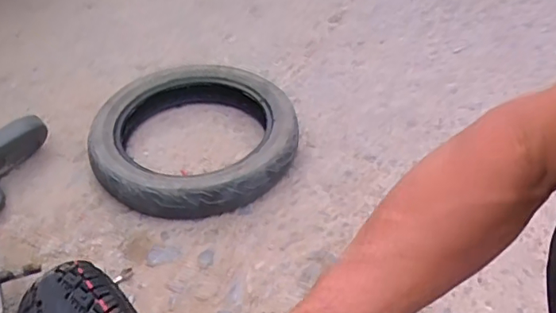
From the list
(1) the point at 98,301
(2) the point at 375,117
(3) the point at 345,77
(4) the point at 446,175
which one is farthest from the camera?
(3) the point at 345,77

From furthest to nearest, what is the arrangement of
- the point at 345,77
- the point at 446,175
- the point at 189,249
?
1. the point at 345,77
2. the point at 189,249
3. the point at 446,175

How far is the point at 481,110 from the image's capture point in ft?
3.498

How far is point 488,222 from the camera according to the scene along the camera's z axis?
0.357 metres

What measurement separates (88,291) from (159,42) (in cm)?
98.7

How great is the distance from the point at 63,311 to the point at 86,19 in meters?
1.141

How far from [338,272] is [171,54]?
929mm

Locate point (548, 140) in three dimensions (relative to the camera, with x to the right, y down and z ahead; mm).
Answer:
(170, -10, 326)

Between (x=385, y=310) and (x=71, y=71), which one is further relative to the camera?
(x=71, y=71)

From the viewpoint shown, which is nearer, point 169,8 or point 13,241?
point 13,241

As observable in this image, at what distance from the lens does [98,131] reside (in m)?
0.884

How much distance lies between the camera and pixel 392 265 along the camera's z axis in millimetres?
359

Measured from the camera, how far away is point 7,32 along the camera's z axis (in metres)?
1.226

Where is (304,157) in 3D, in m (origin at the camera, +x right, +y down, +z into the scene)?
(0.047, 0.002, 0.918)

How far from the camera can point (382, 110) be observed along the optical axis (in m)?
1.040

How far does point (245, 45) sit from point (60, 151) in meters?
0.496

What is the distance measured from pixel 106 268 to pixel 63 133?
31.4 cm

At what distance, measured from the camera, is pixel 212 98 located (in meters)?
1.023

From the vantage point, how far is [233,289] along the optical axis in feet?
2.391

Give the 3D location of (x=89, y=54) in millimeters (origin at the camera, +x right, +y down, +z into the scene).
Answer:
(-419, -227, 1155)

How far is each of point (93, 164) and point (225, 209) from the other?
231 millimetres

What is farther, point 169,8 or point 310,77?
point 169,8

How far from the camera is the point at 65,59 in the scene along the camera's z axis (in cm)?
114.3
